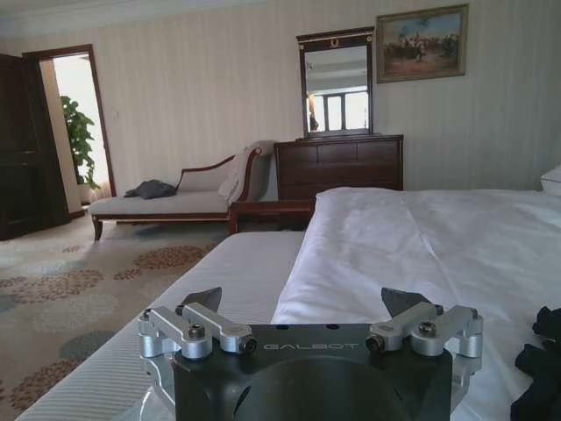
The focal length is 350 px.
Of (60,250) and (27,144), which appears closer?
(60,250)

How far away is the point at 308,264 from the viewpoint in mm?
789

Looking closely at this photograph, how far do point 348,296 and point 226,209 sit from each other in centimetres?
249.1

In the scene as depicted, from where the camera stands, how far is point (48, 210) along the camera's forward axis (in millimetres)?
3980

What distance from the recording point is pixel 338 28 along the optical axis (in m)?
3.19

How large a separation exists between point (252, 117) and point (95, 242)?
6.432 ft

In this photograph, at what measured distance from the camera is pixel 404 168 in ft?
11.01

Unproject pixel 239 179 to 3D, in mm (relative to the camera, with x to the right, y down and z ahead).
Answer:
(-371, -311, 3006)

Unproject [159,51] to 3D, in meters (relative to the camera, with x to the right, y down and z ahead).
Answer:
(-1.263, -1.689, 3.538)

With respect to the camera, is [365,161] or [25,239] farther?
[25,239]

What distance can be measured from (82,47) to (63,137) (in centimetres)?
112.1

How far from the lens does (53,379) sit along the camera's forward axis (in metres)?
1.35

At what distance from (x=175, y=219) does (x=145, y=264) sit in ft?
2.10

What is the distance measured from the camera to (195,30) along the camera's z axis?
135.03 inches

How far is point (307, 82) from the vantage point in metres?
3.31

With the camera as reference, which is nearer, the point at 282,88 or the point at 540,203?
the point at 540,203

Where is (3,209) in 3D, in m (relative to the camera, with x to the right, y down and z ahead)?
(-2.892, -0.064, 3.554)

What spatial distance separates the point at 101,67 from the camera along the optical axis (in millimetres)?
3685

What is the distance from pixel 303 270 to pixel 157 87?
3.49 meters

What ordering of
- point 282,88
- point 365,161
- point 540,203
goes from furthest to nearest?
1. point 282,88
2. point 365,161
3. point 540,203

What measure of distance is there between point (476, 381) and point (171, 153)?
12.320 feet

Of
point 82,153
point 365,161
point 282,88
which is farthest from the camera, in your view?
point 82,153

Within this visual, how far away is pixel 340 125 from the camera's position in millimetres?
3360
